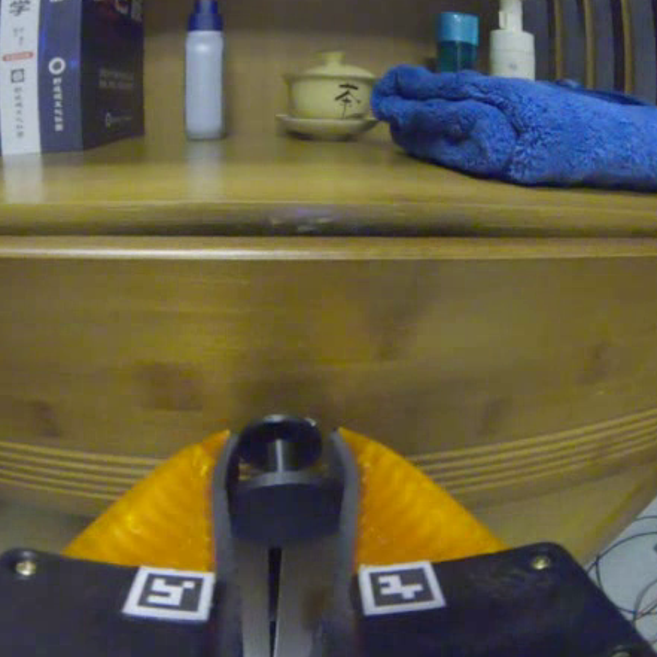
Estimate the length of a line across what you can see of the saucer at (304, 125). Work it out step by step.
Physical size: about 6.8 cm
Edges: (283, 127), (368, 128)
Size in pixels = sqrt((368 - 283)^2 + (128 - 127)^2) = 85 px
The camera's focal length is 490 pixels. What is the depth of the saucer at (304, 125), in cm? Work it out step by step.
Depth = focal length * physical size / size in pixels = 490 * 6.8 / 85 = 39.2 cm
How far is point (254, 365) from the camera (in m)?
0.150
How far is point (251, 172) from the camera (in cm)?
21.1
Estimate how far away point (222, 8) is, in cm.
43.0
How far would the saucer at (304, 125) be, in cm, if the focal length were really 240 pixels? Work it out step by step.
Depth = focal length * physical size / size in pixels = 240 * 6.8 / 85 = 19.2 cm
